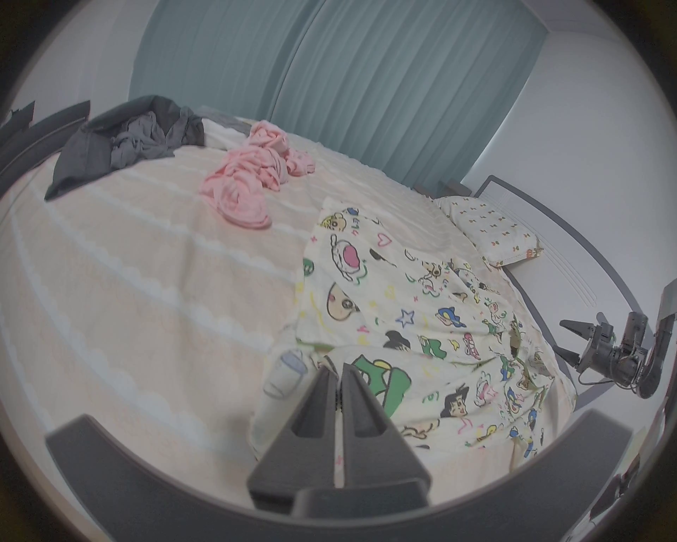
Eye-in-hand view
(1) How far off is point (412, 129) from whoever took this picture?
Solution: 111.3 centimetres.
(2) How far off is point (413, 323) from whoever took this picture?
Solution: 20.6 centimetres.
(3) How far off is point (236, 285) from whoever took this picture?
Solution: 15.7 centimetres.
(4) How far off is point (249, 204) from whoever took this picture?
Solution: 23.7 centimetres.
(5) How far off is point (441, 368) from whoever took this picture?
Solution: 14.9 centimetres.
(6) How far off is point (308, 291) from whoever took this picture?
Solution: 17.0 centimetres.
